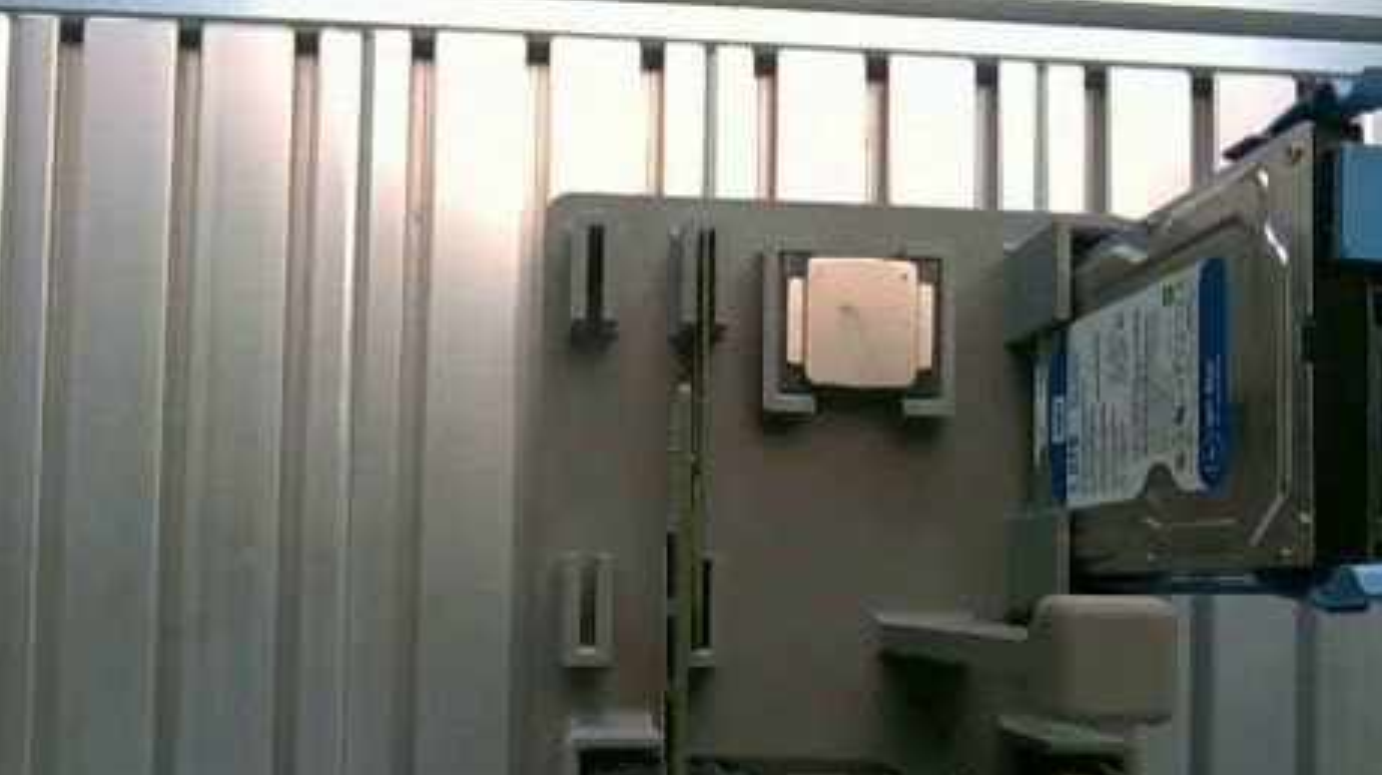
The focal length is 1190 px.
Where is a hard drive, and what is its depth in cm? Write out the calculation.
Location: (1224, 373)
Edge pixels: (1212, 576), (1235, 163)
Size in the image = sqrt((1235 - 1212)^2 + (576 - 163)^2) = 414 px
True size ≈ 10.3 cm
Distance from the camera = focal length * true size / size in the image = 1190 * 10.3 / 414 = 29.6 cm
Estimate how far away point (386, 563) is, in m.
0.400
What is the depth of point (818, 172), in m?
0.414
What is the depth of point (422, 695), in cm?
39.9
